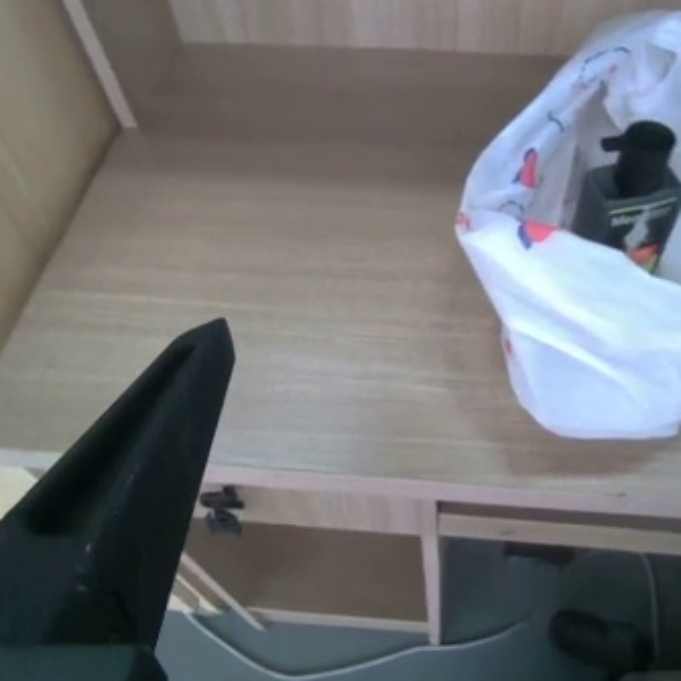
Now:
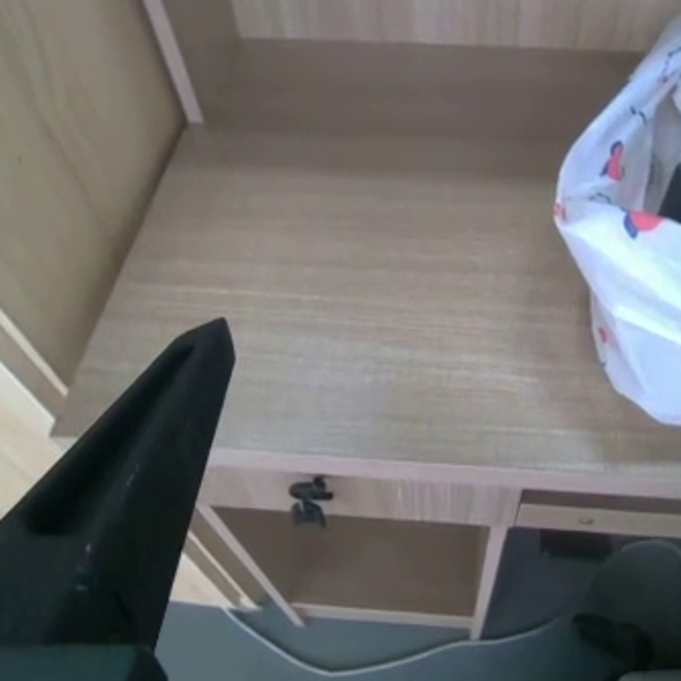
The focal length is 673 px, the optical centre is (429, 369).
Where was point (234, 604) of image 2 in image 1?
[193, 608]
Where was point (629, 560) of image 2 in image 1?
[592, 565]
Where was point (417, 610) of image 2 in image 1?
[373, 615]
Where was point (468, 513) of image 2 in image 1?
[388, 523]
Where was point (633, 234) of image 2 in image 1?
[527, 245]
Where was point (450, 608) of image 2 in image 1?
[404, 614]
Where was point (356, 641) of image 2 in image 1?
[316, 645]
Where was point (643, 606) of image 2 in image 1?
[605, 612]
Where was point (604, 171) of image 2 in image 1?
[517, 179]
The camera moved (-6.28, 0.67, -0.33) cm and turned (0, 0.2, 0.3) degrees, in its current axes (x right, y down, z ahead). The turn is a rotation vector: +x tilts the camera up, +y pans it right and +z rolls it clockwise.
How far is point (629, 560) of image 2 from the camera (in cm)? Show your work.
In image 1: (592, 565)
Lens distortion: small
With the camera's turn undone = (592, 565) rotated by (0, -0.2, -0.3) degrees = (591, 564)
Disparity in x = 591 - 629 = -38 px
Pixels from centre = 591 - 429 = 162 px
Depth = (focal length · move right - pixels from centre · move ahead) / disparity = (673 · (-6.28) - 162 · (-0.33)) / (-38) = (-4226.44 - (-53.46)) / (-38) = -4172.98 / (-38) = 109.8 cm
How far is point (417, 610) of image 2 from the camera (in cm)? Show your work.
In image 1: (373, 615)
Lens distortion: small
With the camera's turn undone = (373, 615) rotated by (0, -0.2, -0.3) degrees = (372, 615)
Disparity in x = 372 - 417 = -45 px
Pixels from centre = 372 - 429 = -57 px
Depth = (focal length · move right - pixels from centre · move ahead) / disparity = (673 · (-6.28) - (-57) · (-0.33)) / (-45) = (-4226.44 - 18.81) / (-45) = -4245.25 / (-45) = 94.3 cm
